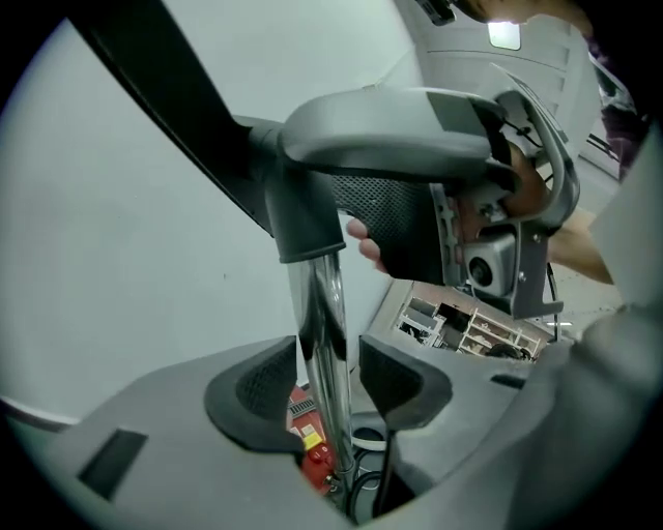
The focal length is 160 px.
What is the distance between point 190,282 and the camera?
0.221m

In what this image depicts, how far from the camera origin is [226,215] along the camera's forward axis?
237 millimetres

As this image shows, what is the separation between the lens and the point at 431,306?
3.483 m

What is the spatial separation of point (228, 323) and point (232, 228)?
8.49 inches

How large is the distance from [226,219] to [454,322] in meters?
7.218

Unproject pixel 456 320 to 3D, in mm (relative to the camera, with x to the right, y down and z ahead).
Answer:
(4788, 2206, 4949)

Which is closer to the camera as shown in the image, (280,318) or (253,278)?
(253,278)

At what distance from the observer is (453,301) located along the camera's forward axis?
508.8cm

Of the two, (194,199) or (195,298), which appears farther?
(195,298)

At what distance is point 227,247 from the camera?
25.9 centimetres

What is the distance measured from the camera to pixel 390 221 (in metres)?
0.115

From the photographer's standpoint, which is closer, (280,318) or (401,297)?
(280,318)

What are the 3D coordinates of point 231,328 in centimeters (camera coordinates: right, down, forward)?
(-23.8, 15.3, 31.5)

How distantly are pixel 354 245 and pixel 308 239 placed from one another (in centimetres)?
54.9

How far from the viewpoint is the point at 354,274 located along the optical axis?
691 mm

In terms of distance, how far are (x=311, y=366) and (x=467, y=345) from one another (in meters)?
7.418

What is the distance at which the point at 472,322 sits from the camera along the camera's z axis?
15.169ft
